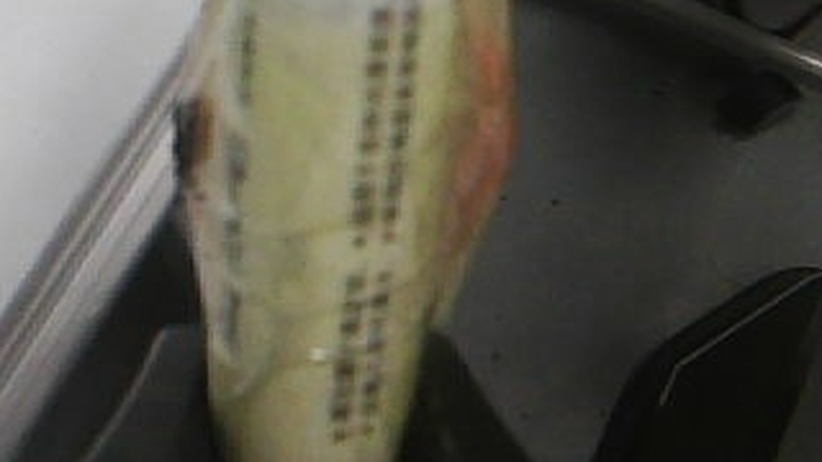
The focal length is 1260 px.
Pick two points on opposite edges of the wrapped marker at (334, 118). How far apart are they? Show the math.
Real span ≈ 2.6 cm
Opposite edges: (175, 118), (509, 118)
Apparent span = 509 − 175 = 334 px
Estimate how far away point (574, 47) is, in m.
1.134
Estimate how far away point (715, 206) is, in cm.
109.4
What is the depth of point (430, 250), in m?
0.090
